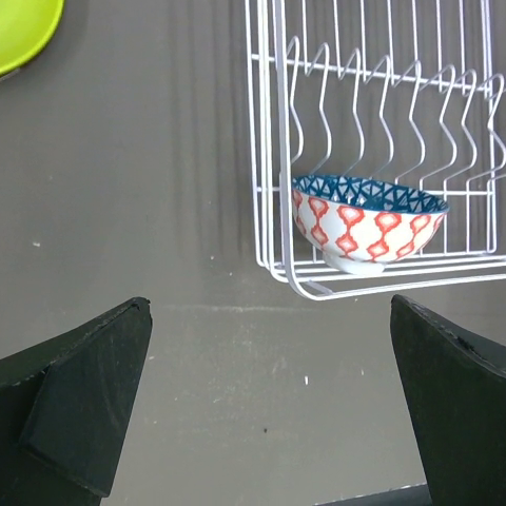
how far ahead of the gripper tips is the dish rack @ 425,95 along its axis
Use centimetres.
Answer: Approx. 31.6 cm.
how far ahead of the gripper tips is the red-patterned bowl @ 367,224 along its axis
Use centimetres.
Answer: Approx. 9.7 cm.
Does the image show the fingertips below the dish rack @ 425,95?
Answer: Yep.
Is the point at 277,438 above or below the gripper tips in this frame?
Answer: In the frame, the point at 277,438 is below the gripper tips.
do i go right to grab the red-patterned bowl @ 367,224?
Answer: Yep.
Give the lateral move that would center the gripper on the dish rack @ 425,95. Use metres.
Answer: About 0.160 m to the right.
